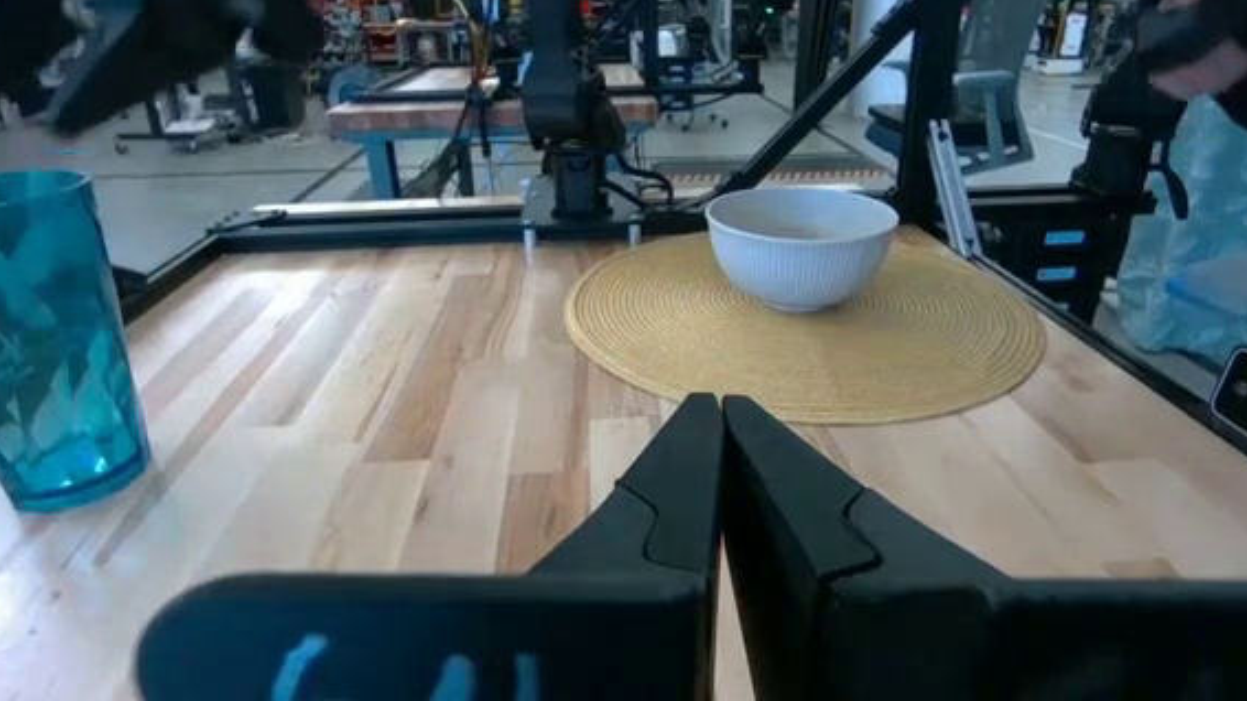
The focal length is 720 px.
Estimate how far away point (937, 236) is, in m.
0.756
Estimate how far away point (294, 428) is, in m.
0.438
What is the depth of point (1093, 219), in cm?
78.1
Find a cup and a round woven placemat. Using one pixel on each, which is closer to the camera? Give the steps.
Cup: pixel (49, 417), depth ~ 35.4 cm
Round woven placemat: pixel (930, 344), depth ~ 52.5 cm
Comparison: 35.4 < 52.5
Closer: cup
